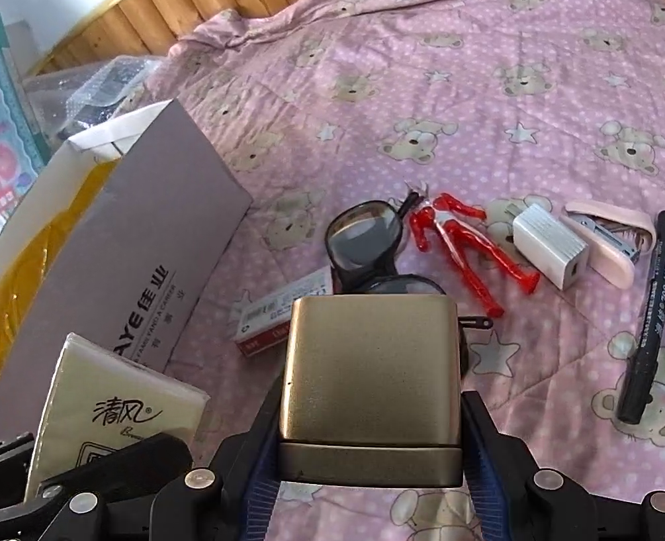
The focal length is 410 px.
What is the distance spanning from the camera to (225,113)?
0.49 meters

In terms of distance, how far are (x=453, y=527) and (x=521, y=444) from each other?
11.0cm

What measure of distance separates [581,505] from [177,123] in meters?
0.32

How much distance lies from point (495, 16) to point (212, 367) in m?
0.47

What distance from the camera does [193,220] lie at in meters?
0.31

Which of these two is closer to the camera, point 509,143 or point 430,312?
point 430,312

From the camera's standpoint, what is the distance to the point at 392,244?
245 mm

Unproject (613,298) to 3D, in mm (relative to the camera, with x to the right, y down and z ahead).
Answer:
(157, 14, 190)

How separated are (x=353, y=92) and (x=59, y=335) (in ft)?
1.17

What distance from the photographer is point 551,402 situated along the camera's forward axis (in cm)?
17.6

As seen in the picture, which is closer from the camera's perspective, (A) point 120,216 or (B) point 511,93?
(A) point 120,216

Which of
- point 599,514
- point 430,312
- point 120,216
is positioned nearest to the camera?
point 599,514

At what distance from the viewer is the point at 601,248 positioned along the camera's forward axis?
0.615 ft

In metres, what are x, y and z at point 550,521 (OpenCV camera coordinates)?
(0.040, 0.047, 0.058)

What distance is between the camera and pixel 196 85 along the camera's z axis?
0.58 metres

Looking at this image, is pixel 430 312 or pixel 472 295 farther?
pixel 472 295

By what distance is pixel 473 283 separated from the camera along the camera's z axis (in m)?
0.23

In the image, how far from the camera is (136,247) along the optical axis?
0.26 meters

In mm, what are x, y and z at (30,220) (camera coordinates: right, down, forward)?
(-335, -59, 357)

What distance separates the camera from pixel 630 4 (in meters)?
0.30

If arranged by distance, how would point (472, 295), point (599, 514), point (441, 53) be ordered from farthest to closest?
point (441, 53) > point (472, 295) > point (599, 514)

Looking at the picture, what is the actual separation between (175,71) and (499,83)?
1.733 ft

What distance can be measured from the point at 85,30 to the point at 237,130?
2.223 feet
